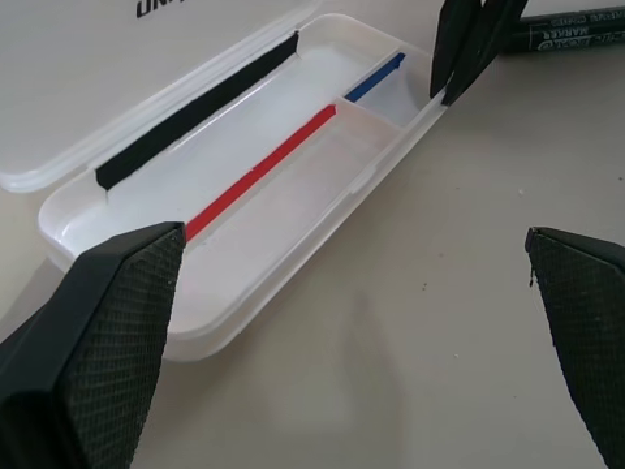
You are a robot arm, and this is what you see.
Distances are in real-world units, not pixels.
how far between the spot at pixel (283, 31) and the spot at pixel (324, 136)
About 5.9 cm.
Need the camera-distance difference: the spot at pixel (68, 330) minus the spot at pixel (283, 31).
About -19.4 cm.
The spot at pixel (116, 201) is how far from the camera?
About 22.5 cm.
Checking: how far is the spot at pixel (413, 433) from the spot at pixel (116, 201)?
About 15.3 cm.
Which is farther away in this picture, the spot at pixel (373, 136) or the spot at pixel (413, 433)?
The spot at pixel (373, 136).
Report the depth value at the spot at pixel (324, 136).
About 25.0 cm.
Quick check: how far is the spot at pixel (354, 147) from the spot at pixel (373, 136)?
About 1.2 cm.
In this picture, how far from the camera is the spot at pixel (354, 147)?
About 24.3 cm.
